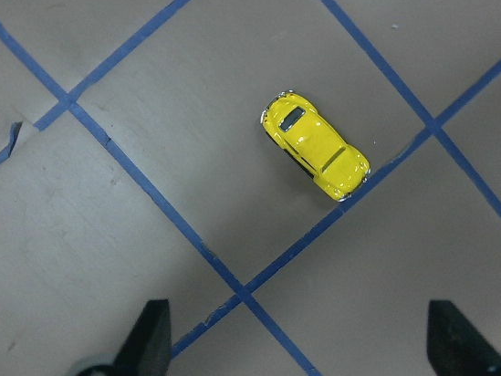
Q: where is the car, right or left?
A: right
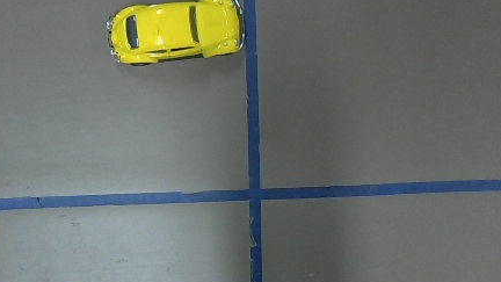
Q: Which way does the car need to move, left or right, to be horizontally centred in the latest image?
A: right
